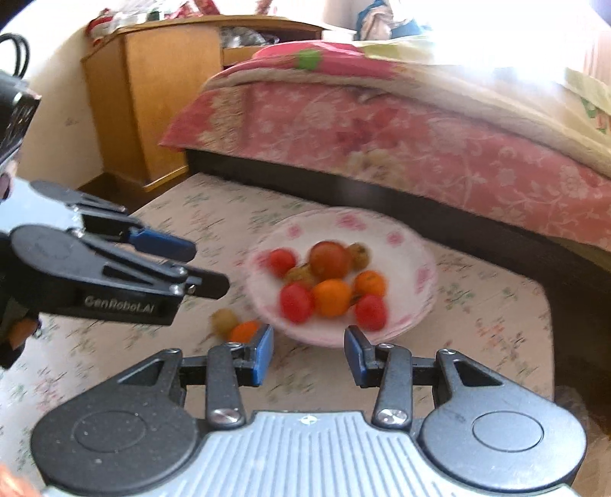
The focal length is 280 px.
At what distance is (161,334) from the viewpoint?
0.241 metres

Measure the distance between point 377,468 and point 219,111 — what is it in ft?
1.624

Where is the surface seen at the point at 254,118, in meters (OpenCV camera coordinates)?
(-0.079, -0.221, 0.385)

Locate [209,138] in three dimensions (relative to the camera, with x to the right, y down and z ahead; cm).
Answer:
(-16.1, -20.9, 42.0)

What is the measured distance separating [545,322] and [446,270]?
0.445 feet

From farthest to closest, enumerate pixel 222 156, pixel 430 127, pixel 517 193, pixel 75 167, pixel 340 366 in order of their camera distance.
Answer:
pixel 75 167
pixel 222 156
pixel 430 127
pixel 517 193
pixel 340 366

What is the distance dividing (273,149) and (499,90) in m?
0.316

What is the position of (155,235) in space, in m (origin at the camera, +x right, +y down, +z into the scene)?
(-0.107, -0.021, 0.181)

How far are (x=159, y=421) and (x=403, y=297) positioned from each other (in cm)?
23.6

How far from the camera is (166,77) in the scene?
63.1 centimetres

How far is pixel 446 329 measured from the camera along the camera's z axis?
23.8 cm

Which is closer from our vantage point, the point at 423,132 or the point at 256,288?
the point at 256,288

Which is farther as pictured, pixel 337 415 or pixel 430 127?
pixel 430 127

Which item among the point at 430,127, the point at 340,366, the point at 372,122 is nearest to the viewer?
the point at 340,366

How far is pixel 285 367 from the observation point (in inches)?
8.71

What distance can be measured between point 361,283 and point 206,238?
0.677 ft

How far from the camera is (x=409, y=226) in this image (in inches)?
13.27

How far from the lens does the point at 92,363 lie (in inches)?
8.21

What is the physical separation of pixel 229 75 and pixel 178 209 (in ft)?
0.771

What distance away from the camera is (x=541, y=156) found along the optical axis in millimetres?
214

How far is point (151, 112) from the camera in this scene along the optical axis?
25.86 inches

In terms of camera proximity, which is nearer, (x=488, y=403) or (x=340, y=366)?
(x=488, y=403)

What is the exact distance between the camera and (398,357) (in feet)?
0.290
